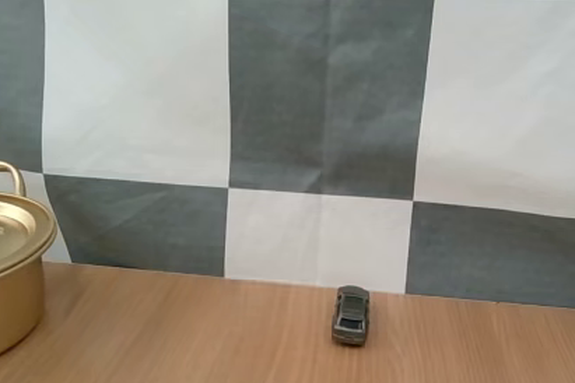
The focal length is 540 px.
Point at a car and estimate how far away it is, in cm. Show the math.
Pixel: (353, 299)
Endpoints: (333, 315), (368, 315)
Apparent size = 368 - 333 = 35 px
Physical size ~ 2.5 cm
Depth = focal length * physical size / apparent size = 540 * 2.5 / 35 = 38.6 cm
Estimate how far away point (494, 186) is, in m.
0.431
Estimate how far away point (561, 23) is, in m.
0.383
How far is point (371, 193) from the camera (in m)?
0.454
